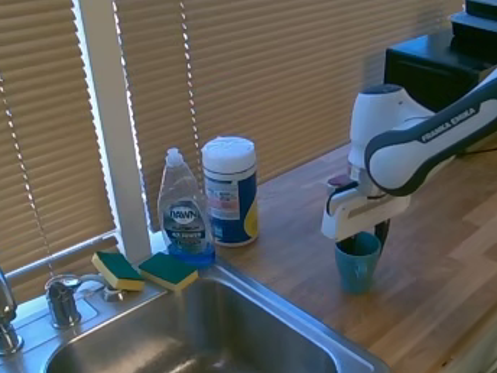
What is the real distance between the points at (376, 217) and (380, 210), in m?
0.015
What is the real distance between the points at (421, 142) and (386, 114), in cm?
13.1
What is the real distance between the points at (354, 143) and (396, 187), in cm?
15.0
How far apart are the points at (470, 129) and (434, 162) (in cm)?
6.9
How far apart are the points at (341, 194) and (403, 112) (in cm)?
17.0
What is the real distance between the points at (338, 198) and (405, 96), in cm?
19.9
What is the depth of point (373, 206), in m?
1.031
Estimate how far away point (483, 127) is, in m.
0.759
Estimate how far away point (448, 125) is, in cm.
78.0
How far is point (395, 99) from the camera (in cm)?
91.4
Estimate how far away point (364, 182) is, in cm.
97.9
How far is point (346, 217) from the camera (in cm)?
98.9
